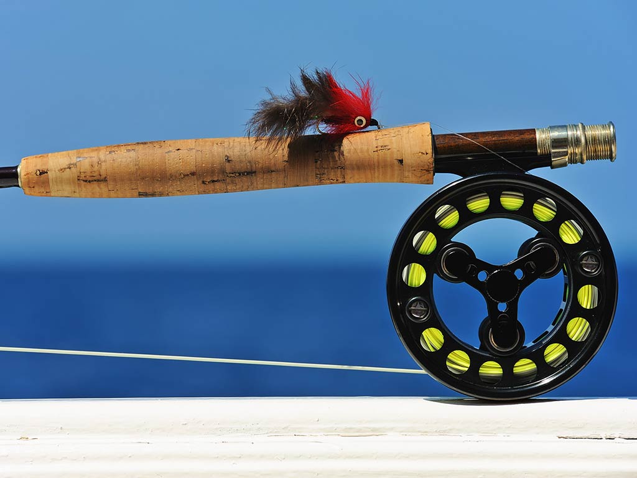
Can you estimate how far the cork rod handle at (x=232, y=164) is from the reel spool at (x=504, y=287) (millimetres)?

130 mm

From the camera, how far is the cork rod handle (millimetres)?

566 mm

What depth would a depth sensor at the camera report for the reel spool (millimetres)?

557 mm

how far away is the red feather fly at (x=314, y=109) from pixel (x=354, y=162)
[millimetres]

29 mm

